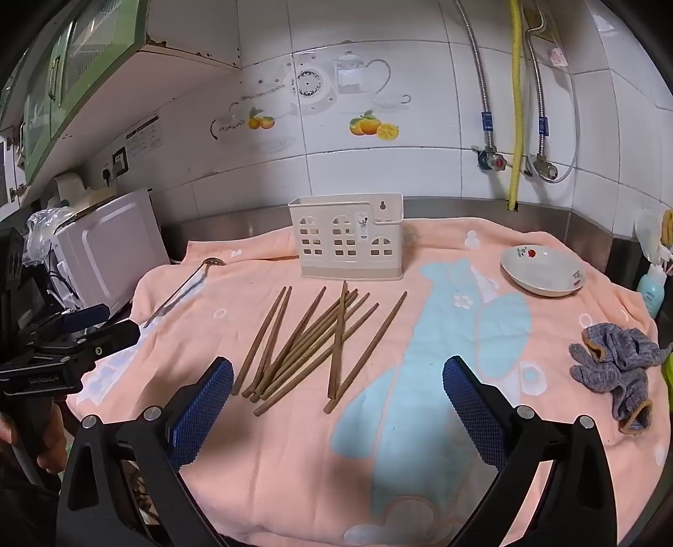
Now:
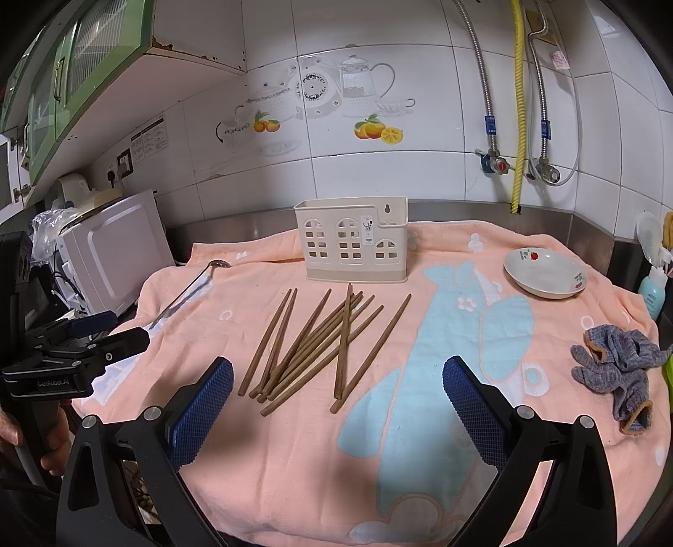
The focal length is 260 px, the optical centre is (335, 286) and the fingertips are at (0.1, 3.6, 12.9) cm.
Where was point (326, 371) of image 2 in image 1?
[320, 370]
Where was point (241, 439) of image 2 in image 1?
[234, 438]
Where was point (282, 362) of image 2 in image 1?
[276, 361]
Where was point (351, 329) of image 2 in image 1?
[345, 327]
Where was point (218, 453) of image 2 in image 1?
[211, 453]
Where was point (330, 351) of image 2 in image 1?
[324, 349]
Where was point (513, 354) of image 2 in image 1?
[510, 352]
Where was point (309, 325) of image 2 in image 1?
[303, 323]
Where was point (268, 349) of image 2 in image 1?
[261, 348]
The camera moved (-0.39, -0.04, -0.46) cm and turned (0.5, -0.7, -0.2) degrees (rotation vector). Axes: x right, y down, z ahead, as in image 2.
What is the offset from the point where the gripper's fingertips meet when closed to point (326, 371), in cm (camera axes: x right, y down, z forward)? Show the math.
Same point in image 1: (320, 370)
Lens distortion: small
With the camera's turn undone = (320, 370) rotated by (-0.5, 0.7, 0.2) degrees = (323, 372)
Parallax in x = 323 - 326 = -3 px, too small to triangulate
Depth by eye ≈ 30.0 cm
Right of the camera ≈ -1.1 cm
Down from the camera ≈ 10.2 cm
Offset = (right, down, depth) - fingertips = (-1.1, 10.2, 30.0) - (0.1, 3.6, 12.9) = (-1.2, 6.6, 17.1) cm
Is that point where the fingertips would close? no
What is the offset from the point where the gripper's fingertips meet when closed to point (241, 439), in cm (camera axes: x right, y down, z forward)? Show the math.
Same point in image 1: (234, 438)
Lens distortion: too large to triangulate
Depth by eye ≈ 22.3 cm
Right of the camera ≈ -9.8 cm
Down from the camera ≈ 15.8 cm
Offset = (right, down, depth) - fingertips = (-9.8, 15.8, 22.3) - (0.1, 3.6, 12.9) = (-9.9, 12.2, 9.4) cm
Is that point where the fingertips would close? no
